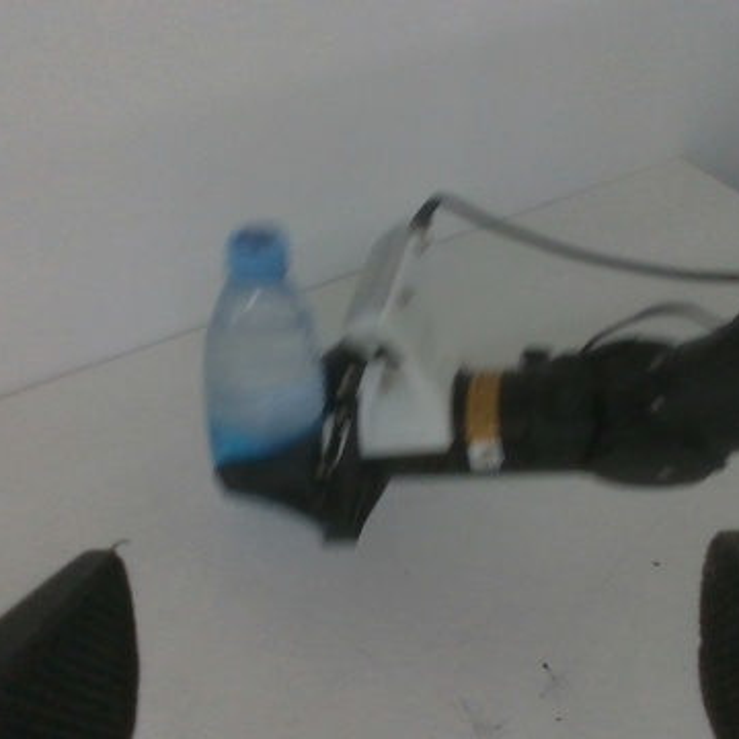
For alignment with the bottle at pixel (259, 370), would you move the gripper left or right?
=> Left
